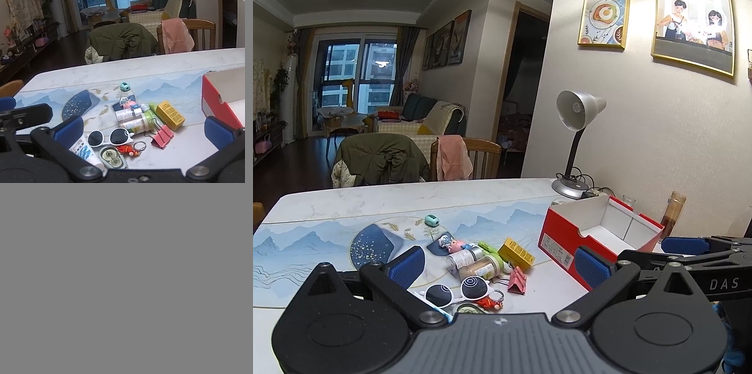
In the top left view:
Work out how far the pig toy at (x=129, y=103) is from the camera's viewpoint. The pig toy at (x=129, y=103) sits about 0.520 m away.
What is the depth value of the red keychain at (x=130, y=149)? Roughly 0.385 m from the viewpoint.
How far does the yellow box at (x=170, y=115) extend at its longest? Roughly 0.075 m at its longest.
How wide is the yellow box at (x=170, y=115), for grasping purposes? Something like 0.042 m.
